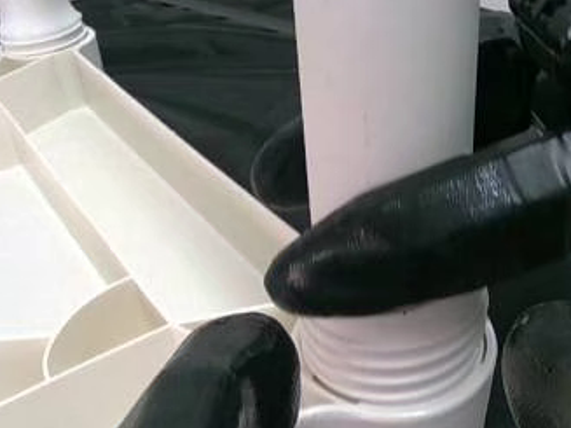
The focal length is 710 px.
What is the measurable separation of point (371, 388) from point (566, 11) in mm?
81

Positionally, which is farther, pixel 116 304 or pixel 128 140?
pixel 128 140

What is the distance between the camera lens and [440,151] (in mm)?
125

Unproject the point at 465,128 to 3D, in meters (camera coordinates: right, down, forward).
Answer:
(0.032, -0.015, 0.128)

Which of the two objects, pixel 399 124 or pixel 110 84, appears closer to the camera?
pixel 399 124

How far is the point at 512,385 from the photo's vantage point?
0.101m

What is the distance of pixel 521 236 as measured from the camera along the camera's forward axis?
0.117 metres

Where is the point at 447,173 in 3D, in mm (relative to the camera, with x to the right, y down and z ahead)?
(27, -7, 119)

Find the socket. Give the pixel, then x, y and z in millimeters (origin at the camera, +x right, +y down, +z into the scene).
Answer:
(386, 406), at (21, 41, 147)

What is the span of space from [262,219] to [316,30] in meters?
0.087

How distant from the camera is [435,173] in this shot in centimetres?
12.0

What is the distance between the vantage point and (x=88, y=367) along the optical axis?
142 mm

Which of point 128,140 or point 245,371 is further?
point 128,140

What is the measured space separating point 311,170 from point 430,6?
38 millimetres

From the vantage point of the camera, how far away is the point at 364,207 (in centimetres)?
11.9

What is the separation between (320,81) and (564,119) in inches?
1.91

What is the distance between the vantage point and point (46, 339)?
0.166m

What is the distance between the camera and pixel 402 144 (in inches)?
4.87
